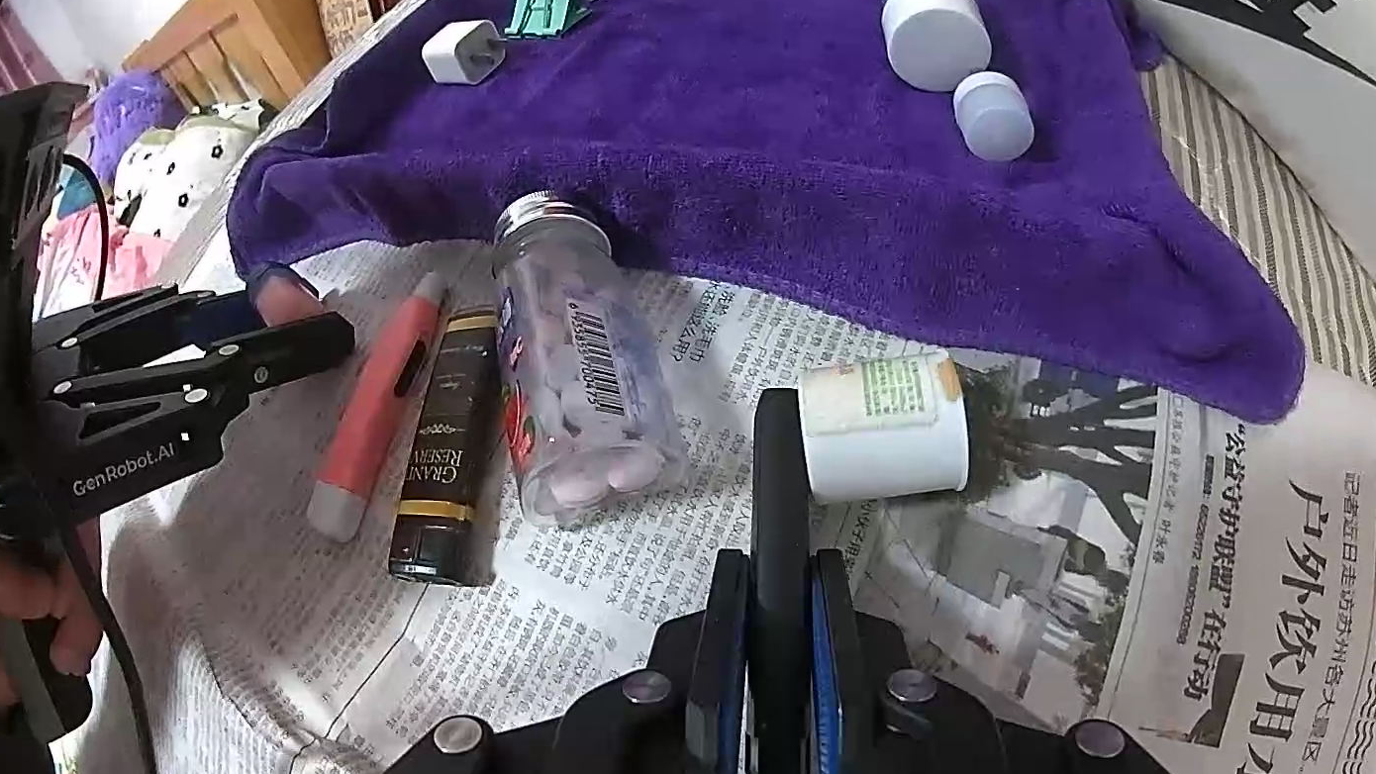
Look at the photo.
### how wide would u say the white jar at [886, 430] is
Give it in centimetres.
It's about 3.3 cm across.

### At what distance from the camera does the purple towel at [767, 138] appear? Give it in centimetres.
About 18.4 cm from the camera.

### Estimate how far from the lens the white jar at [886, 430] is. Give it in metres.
The depth is 0.118 m.

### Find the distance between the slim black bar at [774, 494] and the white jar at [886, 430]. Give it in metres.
Approximately 0.025 m.

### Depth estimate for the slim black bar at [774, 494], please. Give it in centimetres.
The slim black bar at [774, 494] sits about 11.6 cm away.

